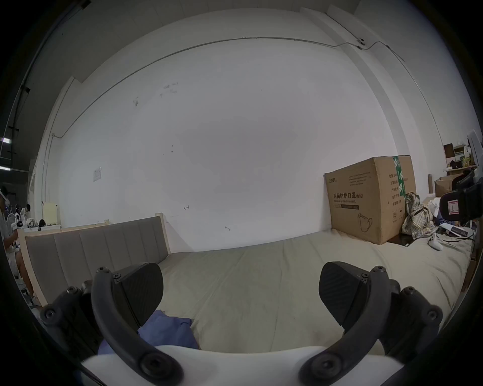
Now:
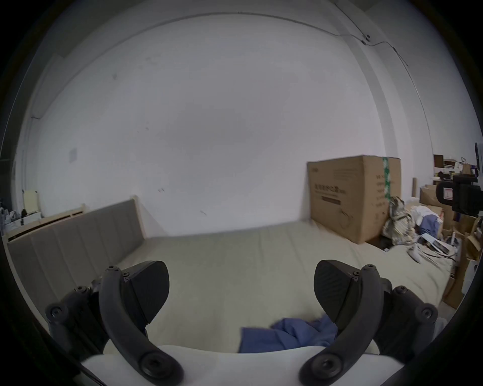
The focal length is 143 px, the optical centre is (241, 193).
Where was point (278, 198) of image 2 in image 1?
[299, 211]
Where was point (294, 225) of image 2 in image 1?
[317, 235]
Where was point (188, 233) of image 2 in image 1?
[212, 248]
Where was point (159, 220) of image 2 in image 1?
[184, 236]
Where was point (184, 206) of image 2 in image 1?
[208, 222]
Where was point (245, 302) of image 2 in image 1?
[272, 305]
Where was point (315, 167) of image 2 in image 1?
[332, 178]
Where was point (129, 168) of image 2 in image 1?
[155, 187]
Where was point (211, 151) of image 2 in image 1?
[232, 170]
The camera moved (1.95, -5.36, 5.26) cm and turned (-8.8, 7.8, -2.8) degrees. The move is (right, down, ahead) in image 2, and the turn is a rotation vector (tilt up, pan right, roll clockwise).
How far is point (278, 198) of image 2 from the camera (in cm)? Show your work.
In image 1: (299, 211)
Lens distortion: small
Without the rotation = (299, 211) rotated by (8.8, -7.8, 2.8) degrees = (277, 191)
Shift in y = 191 - 198 = -7 px, too small to triangulate
Depth ≈ 115.5 cm
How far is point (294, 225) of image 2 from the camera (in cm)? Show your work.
In image 1: (317, 235)
Lens distortion: too large to triangulate
Depth ≈ 109.2 cm
